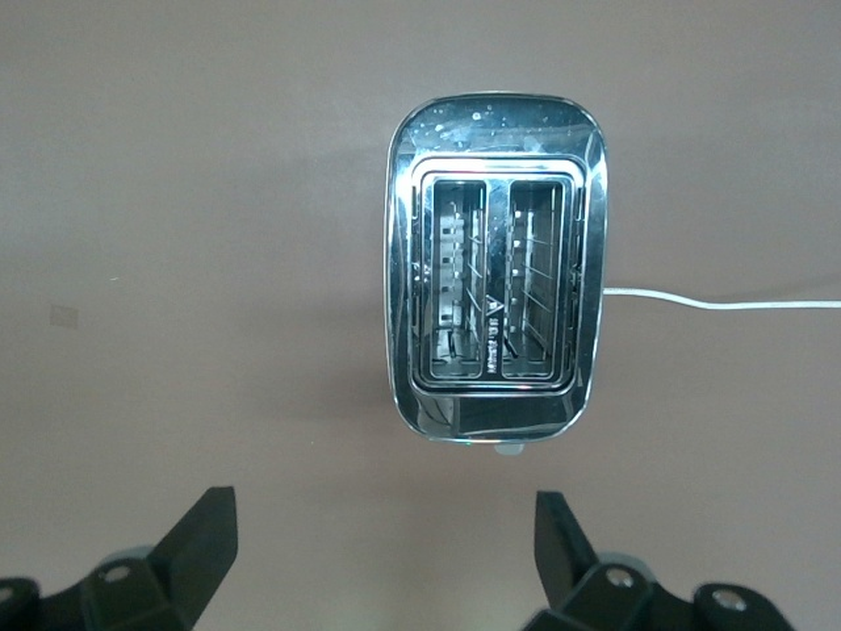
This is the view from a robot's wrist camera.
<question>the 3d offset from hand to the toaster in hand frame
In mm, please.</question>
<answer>My fingers reach the toaster once I move 65 millimetres to the right, 75 millimetres up and 205 millimetres forward.</answer>
